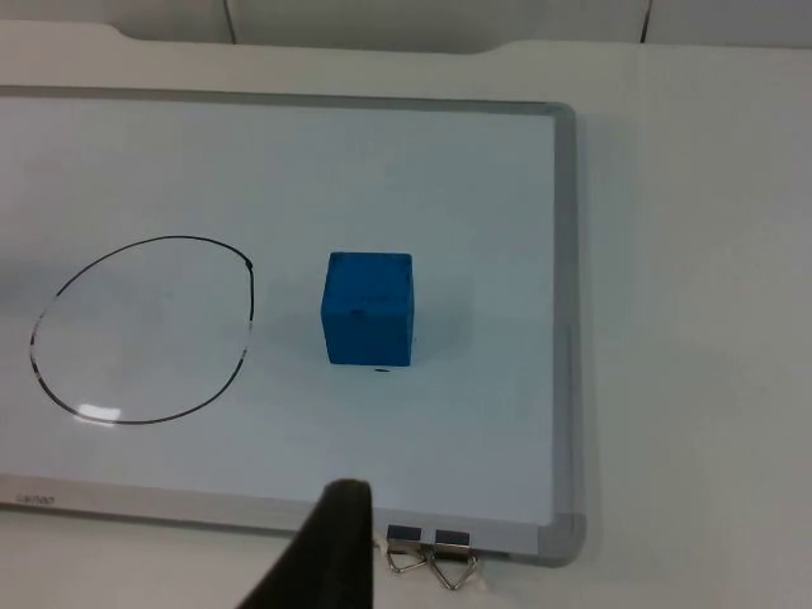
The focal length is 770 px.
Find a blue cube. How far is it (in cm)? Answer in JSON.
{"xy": [368, 303], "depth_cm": 42.8}
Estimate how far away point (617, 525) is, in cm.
39.4
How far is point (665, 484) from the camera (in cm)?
40.8
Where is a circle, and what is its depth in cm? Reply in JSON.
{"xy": [140, 341], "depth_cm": 48.7}
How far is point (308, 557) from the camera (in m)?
0.093
